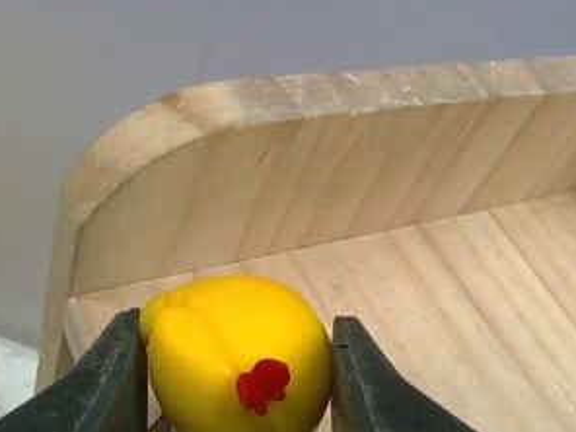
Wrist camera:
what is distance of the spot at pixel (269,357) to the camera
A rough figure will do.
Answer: 126 mm
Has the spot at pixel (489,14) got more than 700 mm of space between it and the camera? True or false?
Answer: False
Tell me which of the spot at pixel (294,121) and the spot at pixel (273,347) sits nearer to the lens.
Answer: The spot at pixel (273,347)
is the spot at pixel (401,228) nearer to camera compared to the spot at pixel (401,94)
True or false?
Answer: False
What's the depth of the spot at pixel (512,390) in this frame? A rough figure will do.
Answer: 205 mm
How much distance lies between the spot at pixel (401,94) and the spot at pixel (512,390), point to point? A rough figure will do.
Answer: 85 mm
